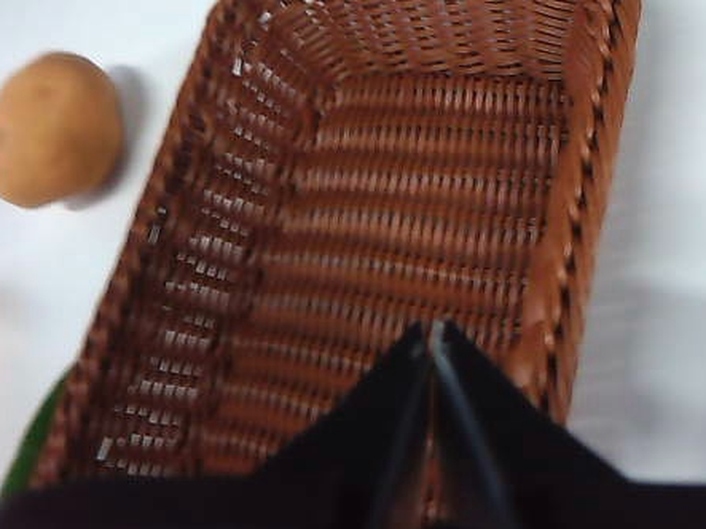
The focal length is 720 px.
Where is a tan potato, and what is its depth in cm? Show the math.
Pixel: (54, 131)
Endpoints: (31, 62), (70, 196)
Apparent size = √((70 − 31)² + (196 − 62)²) = 140 px
Physical size ≈ 7.4 cm
Distance from the camera = focal length × physical size ÷ apparent size = 720 × 7.4 ÷ 140 = 38.1 cm
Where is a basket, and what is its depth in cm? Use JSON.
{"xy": [386, 155], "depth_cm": 33.6}
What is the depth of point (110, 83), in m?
0.410
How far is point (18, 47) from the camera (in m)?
0.518
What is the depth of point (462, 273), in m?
0.298
